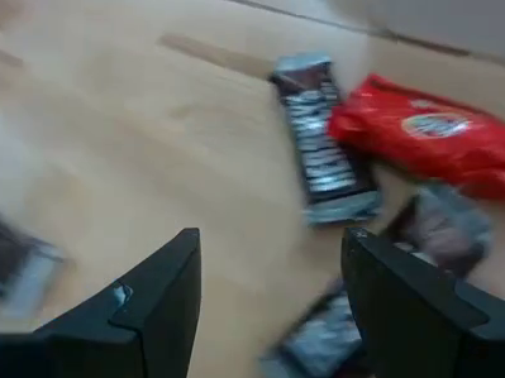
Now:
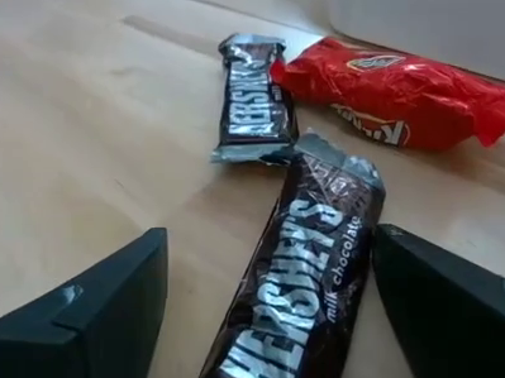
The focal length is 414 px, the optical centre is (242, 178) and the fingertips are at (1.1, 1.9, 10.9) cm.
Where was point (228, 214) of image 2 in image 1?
[322, 270]
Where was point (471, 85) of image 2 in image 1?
out of view
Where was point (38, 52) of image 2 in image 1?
[95, 97]
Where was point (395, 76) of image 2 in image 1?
[460, 149]
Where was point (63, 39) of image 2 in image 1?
[111, 76]
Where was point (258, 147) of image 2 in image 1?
[345, 202]
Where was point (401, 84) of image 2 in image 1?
[468, 158]
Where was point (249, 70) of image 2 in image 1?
[306, 106]
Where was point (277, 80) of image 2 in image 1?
[339, 136]
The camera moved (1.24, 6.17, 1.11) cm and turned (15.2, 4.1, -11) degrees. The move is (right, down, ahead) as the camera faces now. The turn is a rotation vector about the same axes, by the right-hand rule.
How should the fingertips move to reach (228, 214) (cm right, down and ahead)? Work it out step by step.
Same point in image 1: (322, 270)
Lens distortion: small
Corrected for the turn = (322, 270) rotated by (-15.2, -4.1, 11) degrees = (267, 406)
Shift in y = 406 − 214 = 192 px
Pixels from centre = 406 − 178 = 228 px
Depth = (focal length × move down − pixels from centre × move ahead) / shift = (414 × 6.17 − 228 × 1.11) / 192 = (2554.38 − 253.08) / 192 = 2301.3 / 192 = 12.0 cm
Right of the camera = (x − centre x) × depth / focal length = (228 − 242) × 12.0 / 414 = -0.4 cm
Down from the camera = (y − centre y) × depth / focal length = (214 − 178) × 12.0 / 414 = 1.0 cm
From the fingertips = (right, down, depth) − fingertips = (-0.4, 1.0, 12.0) − (1.1, 1.9, 10.9) = (-1.5, -0.9, 1.1) cm
Between the fingers? maybe
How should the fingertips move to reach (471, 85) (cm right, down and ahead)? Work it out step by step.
Same point in image 1: out of view, so can't triangulate
Depth ≈ 12.0 cm
Right of the camera = (x − centre x) × depth / focal length = (471 − 242) × 12.0 / 414 = 6.6 cm
Down from the camera = (y − centre y) × depth / focal length = (85 − 178) × 12.0 / 414 = -2.7 cm
From the fingertips = (right, down, depth) − fingertips = (6.6, -2.7, 12.0) − (1.1, 1.9, 10.9) = (5.5, -4.6, 1.1) cm
Between the fingers? no
